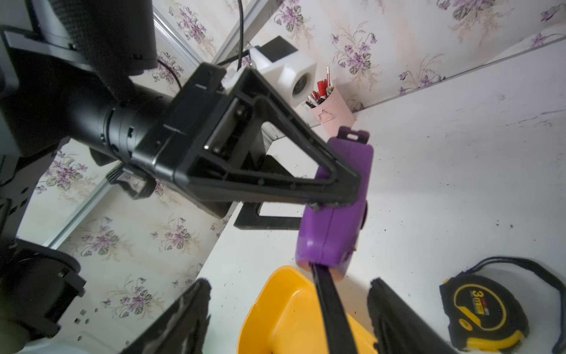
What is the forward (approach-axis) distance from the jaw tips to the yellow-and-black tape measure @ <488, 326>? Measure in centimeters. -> 5 centimeters.
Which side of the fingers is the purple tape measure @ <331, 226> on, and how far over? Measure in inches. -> Right: 1 inch.
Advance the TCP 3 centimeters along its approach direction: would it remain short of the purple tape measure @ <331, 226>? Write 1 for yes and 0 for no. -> 0
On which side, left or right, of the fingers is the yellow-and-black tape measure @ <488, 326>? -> Right.
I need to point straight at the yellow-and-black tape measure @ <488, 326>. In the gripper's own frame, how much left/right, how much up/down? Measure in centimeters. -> Move 19 centimeters right and 12 centimeters down.
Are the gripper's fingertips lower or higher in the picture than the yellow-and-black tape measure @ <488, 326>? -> In the picture, the gripper's fingertips appear higher than the yellow-and-black tape measure @ <488, 326>.
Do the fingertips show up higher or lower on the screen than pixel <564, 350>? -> The fingertips are higher in the image.
